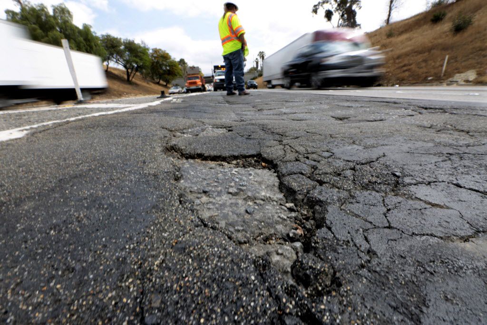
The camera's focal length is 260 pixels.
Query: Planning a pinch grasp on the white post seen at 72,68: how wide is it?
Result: 0.08 m
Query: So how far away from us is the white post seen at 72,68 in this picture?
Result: Close to 4.00 m.
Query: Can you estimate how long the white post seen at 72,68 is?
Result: I'd put the white post seen at 72,68 at 0.98 m.
